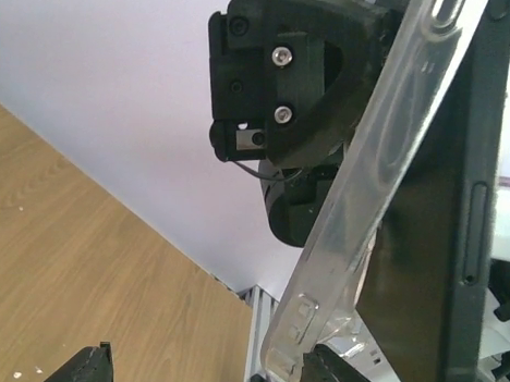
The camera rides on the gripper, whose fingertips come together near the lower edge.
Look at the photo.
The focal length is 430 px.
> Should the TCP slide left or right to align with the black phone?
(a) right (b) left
a
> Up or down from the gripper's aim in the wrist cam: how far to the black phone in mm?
Up by 16 mm
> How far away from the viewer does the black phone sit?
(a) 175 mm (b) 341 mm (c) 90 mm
c
